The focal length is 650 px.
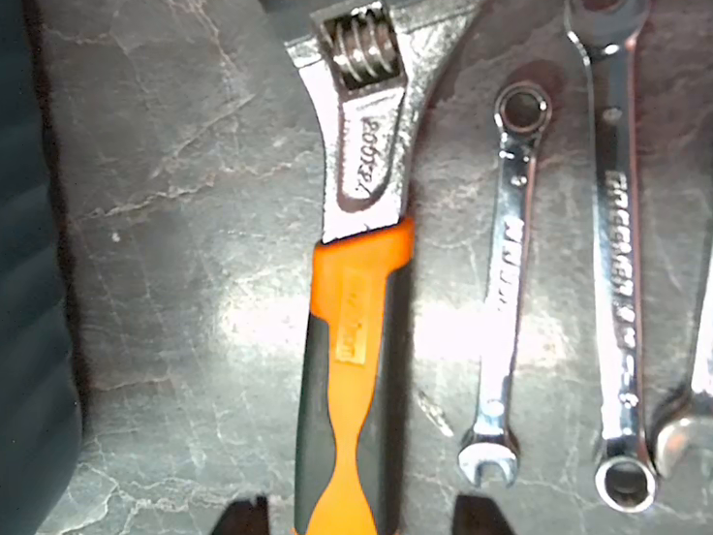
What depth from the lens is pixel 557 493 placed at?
17.8 centimetres

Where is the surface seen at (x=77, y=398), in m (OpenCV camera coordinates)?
(-0.078, 0.033, 0.187)

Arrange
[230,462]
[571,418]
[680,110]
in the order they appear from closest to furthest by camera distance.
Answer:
[680,110]
[571,418]
[230,462]

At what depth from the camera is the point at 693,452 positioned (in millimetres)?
165

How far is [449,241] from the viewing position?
16.0 cm

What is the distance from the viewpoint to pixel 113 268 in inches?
7.28

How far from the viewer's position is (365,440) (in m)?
0.169

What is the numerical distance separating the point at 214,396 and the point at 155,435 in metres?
0.025

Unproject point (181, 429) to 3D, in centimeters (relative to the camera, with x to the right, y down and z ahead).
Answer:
(-5.2, 4.3, 19.9)

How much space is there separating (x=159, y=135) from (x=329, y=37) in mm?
57

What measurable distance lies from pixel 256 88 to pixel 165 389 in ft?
0.290

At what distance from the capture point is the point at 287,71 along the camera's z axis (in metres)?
0.154

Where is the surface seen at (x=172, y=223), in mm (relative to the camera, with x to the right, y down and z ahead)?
(-50, -12, 176)

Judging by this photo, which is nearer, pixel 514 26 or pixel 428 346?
pixel 514 26

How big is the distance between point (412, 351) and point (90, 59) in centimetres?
10.9

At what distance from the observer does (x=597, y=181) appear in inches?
5.72

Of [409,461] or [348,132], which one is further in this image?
[409,461]

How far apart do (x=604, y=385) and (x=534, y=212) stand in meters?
0.043

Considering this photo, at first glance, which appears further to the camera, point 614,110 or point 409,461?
point 409,461

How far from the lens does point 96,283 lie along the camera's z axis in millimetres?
188

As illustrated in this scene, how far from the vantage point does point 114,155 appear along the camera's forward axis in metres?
0.172

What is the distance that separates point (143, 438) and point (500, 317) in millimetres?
113

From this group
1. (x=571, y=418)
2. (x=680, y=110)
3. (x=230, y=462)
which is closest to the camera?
(x=680, y=110)
